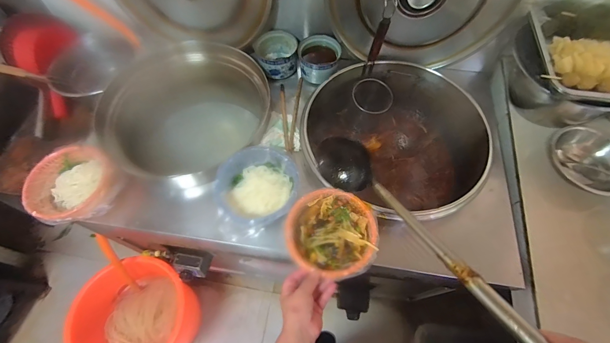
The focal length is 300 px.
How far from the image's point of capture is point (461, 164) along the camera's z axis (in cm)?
91.8

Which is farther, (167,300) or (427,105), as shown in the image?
(167,300)

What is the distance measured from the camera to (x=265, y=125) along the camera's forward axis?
79.2 cm

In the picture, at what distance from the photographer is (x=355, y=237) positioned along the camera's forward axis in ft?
1.98

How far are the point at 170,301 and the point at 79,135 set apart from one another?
75.4 centimetres

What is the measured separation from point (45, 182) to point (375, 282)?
99.4 cm

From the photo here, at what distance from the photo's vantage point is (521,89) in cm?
78.2

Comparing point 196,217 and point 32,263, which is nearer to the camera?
point 196,217

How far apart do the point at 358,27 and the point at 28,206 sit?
2.938ft

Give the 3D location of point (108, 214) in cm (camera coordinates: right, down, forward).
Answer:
(-48.4, 10.7, 73.6)

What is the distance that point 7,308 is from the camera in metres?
1.26

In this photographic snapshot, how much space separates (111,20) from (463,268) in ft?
4.22

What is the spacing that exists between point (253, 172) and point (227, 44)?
39.4 cm

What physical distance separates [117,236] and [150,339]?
509 mm

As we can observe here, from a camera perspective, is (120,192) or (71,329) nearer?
(120,192)

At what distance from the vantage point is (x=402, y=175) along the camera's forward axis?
0.84 m

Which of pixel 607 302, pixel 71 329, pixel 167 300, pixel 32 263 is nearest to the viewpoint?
pixel 607 302

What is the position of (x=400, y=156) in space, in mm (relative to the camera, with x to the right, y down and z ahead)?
(271, -41, 846)

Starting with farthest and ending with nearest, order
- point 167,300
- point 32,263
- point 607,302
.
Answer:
point 32,263 > point 167,300 > point 607,302

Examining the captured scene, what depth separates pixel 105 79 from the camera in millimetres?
1145

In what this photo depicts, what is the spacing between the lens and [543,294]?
63.8 centimetres

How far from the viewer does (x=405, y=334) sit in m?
1.31

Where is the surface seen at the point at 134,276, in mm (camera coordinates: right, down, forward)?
(-637, 393, 1118)
